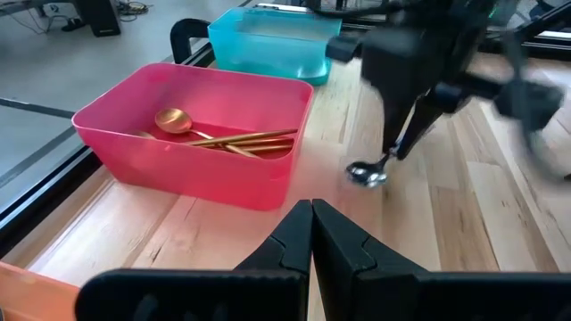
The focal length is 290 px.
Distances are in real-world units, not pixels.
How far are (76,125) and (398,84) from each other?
0.792 ft

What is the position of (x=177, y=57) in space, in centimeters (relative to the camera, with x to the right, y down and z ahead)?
(-19.5, -18.8, 51.3)

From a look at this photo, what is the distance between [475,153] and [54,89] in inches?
102.82

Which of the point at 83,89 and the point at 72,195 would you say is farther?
the point at 83,89

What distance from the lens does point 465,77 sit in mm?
215

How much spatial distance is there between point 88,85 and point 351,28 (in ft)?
7.30

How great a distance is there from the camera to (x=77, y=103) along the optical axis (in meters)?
1.92

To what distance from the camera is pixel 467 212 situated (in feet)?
0.84

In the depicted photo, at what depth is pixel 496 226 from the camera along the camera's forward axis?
24.6 centimetres

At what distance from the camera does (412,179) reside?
285 millimetres

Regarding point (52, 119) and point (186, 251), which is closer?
point (186, 251)

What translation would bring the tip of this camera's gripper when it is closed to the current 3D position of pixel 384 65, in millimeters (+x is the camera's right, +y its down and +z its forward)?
(52, -81, 74)

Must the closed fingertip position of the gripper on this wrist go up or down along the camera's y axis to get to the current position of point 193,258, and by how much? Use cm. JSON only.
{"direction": "down", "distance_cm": 5.2}

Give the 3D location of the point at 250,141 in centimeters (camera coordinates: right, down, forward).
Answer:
(-3.8, -2.2, 30.0)

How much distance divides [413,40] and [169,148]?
0.594 ft

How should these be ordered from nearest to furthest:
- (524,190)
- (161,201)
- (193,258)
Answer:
(193,258) → (161,201) → (524,190)

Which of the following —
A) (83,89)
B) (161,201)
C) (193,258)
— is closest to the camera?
(193,258)

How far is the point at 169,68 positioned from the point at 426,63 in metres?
0.26

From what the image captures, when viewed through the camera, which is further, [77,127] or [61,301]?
[77,127]

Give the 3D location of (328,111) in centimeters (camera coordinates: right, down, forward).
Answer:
(5.3, -6.6, 37.4)

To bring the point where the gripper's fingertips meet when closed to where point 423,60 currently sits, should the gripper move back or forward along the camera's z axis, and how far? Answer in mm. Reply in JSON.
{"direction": "forward", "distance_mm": 61}

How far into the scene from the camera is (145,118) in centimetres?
31.5

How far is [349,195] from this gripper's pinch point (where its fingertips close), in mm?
165

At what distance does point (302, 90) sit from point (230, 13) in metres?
0.26

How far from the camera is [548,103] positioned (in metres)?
0.18

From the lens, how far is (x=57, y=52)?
2540 mm

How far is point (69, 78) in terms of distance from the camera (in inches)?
85.97
